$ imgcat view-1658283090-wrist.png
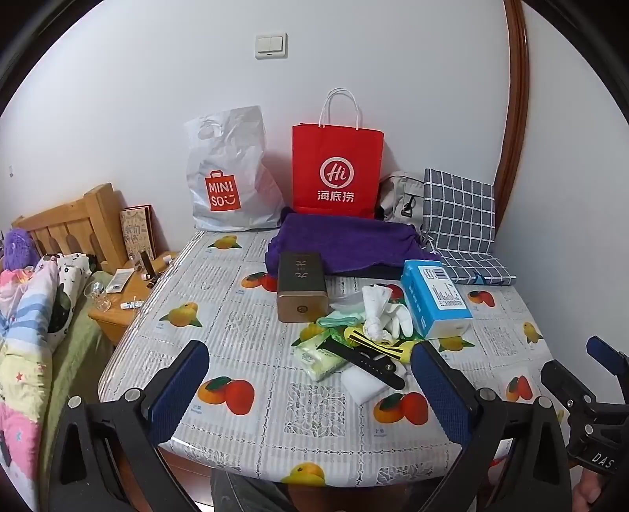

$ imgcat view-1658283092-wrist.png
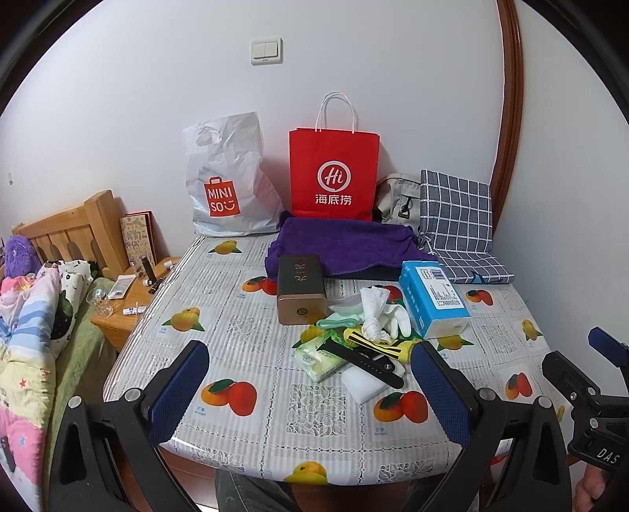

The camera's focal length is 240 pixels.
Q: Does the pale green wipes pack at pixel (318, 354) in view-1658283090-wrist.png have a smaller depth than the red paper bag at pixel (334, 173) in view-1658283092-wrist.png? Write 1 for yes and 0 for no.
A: 1
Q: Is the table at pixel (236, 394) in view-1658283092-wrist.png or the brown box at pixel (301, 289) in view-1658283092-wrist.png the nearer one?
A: table
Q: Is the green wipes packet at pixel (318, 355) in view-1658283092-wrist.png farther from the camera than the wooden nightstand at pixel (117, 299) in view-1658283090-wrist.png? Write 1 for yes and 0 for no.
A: 0
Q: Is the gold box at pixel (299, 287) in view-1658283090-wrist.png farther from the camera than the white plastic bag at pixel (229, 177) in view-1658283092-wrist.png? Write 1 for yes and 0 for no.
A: 0
